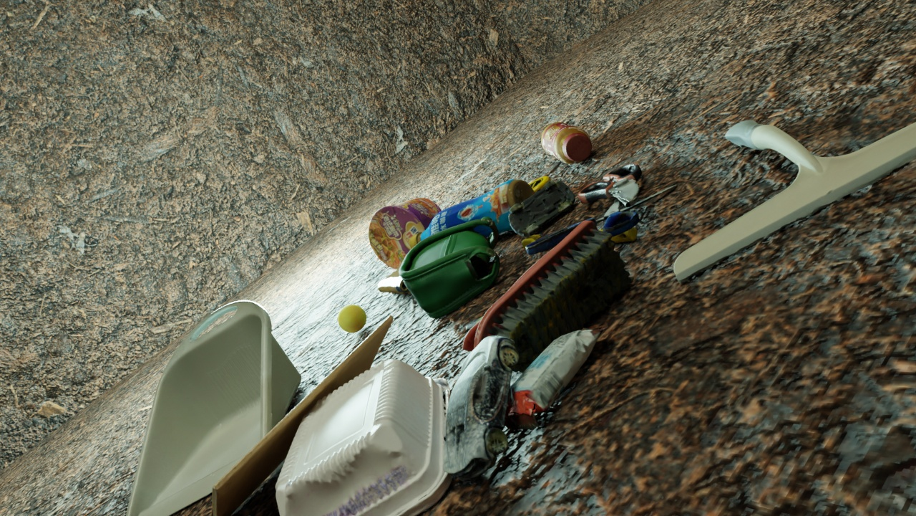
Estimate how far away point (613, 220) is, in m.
0.64
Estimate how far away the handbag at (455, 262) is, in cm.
79.8
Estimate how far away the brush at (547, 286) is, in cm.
53.1
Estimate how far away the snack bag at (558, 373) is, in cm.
46.1
